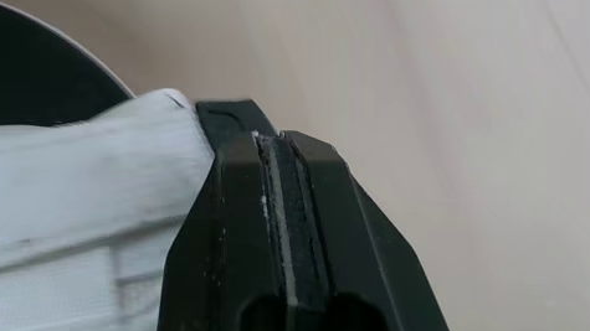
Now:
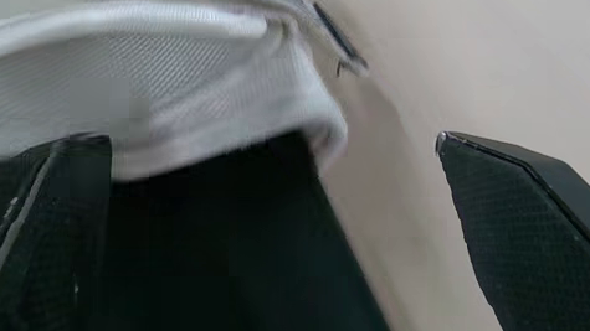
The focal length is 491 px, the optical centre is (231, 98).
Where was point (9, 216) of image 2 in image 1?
on the gripper
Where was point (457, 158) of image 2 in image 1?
on the gripper
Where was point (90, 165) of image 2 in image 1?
on the gripper
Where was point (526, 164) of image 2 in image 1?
on the gripper
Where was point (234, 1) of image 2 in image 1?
moved
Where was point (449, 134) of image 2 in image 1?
on the gripper
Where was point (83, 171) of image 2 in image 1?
on the gripper
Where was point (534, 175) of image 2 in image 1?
on the gripper
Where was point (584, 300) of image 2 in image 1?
on the gripper
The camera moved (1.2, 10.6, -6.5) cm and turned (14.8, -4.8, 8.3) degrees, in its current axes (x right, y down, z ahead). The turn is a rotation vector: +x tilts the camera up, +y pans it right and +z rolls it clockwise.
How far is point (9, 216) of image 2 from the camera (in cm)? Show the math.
Match in image 1: it moves with the camera, so can't triangulate
Depth ≈ 6.3 cm
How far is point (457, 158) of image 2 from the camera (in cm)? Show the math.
Match in image 1: it moves with the camera, so can't triangulate
Depth ≈ 9.4 cm
